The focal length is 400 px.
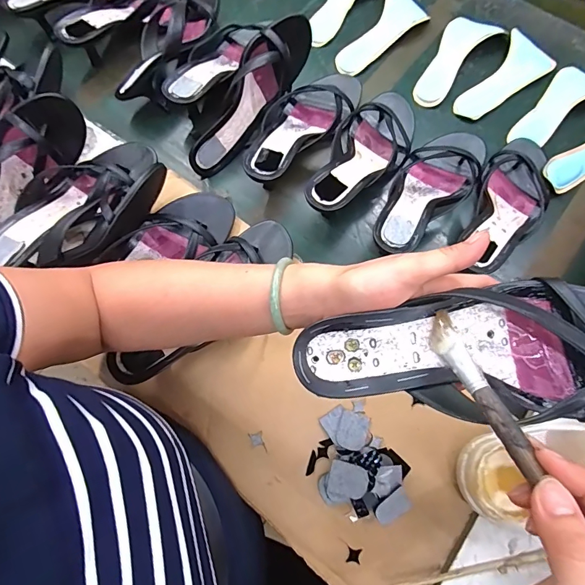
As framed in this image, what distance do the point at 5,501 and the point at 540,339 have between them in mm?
319

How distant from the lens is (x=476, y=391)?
0.763 feet

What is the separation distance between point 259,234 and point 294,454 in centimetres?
25.1

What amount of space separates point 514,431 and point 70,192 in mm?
535

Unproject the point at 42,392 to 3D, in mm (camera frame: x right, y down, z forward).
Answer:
(-132, 53, 210)

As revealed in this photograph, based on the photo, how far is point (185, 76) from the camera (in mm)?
532

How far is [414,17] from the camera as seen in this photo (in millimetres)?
614

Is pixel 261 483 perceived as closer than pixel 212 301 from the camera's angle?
No

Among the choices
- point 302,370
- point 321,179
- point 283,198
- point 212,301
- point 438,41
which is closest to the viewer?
point 302,370

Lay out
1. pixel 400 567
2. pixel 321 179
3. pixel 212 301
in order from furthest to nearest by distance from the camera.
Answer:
pixel 321 179, pixel 400 567, pixel 212 301

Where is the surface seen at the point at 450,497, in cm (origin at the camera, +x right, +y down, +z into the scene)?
(16.4, 21.3, 41.2)

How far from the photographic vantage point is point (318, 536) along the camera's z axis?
407 mm

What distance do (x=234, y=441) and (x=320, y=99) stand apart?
1.552ft

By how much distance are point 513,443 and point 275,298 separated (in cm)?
17.0

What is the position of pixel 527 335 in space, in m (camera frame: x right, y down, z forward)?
(0.165, 0.030, 0.278)

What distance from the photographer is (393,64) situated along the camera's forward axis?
1.998ft

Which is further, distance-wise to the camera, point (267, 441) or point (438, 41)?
point (438, 41)

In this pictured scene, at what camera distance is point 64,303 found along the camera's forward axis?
0.28 metres

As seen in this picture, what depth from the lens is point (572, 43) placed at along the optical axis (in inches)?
24.55

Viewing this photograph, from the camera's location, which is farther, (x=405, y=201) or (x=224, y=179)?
(x=224, y=179)

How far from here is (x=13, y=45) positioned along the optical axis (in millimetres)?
618

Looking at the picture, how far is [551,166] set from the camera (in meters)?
0.53

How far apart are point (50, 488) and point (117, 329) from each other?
15.4 centimetres
